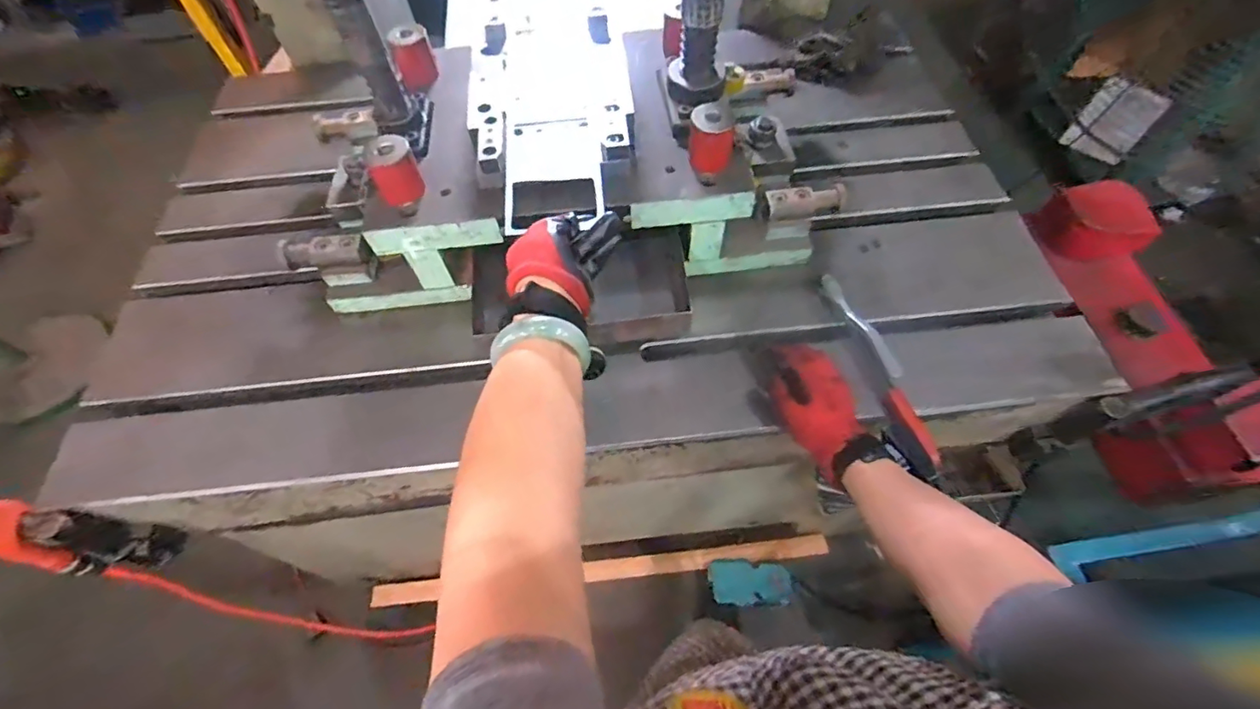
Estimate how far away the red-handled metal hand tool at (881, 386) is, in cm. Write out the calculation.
Edges: (833, 277), (927, 483)
Real size across the line of sight ≈ 27.2 cm
Size in the image = sqrt((927 - 833)^2 + (483 - 277)^2) = 226 px
Focal length ≈ 540 px
Distance = focal length * real size / size in the image = 540 * 27.2 / 226 = 65.0 cm
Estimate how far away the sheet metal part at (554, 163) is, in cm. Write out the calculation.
Edges: (523, 124), (522, 233)
Real size across the line of sight ≈ 11.4 cm
Size in the image = sqrt((523 - 522)^2 + (233 - 124)^2) = 109 px
Distance = focal length * real size / size in the image = 540 * 11.4 / 109 = 56.5 cm
